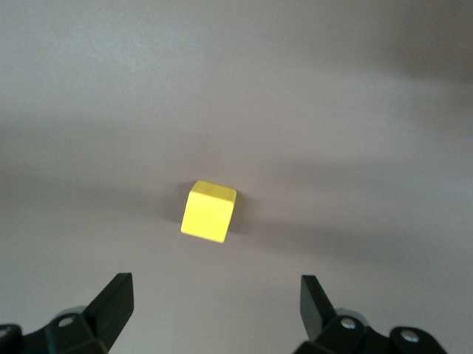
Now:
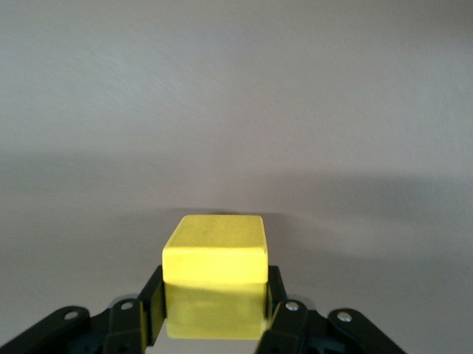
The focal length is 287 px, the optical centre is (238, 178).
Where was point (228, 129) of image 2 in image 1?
[197, 111]
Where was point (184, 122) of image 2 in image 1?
[170, 105]
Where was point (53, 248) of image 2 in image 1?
[82, 180]
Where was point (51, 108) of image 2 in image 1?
[85, 89]
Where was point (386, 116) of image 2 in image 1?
[292, 110]
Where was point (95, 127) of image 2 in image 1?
[114, 103]
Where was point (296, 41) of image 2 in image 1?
[241, 60]
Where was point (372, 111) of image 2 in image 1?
[284, 107]
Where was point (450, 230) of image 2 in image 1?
[327, 181]
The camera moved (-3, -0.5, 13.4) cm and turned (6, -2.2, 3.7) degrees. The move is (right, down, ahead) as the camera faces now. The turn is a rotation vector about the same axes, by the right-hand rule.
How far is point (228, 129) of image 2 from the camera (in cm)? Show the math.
Same point in image 1: (197, 111)
Lens distortion: small
Corrected for the turn = (197, 111) rotated by (-6, 2.2, -3.7) degrees = (206, 145)
Shift in x = 206 - 228 = -22 px
Pixels from centre = 206 - 238 = -32 px
Depth = (focal length * move right - pixels from centre * move ahead) / shift = (287 * (-3) - (-32) * 13.4) / (-22) = (-861 - (-428.8)) / (-22) = -432.2 / (-22) = 19.6 cm
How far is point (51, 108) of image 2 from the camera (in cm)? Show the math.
Same point in image 1: (85, 89)
Lens distortion: small
Corrected for the turn = (85, 89) rotated by (-6, 2.2, -3.7) degrees = (98, 132)
Shift in x = 98 - 51 = 47 px
Pixels from centre = 98 - 238 = -140 px
Depth = (focal length * move right - pixels from centre * move ahead) / shift = (287 * (-3) - (-140) * 13.4) / 47 = (-861 - (-1876)) / 47 = 1015 / 47 = 21.6 cm
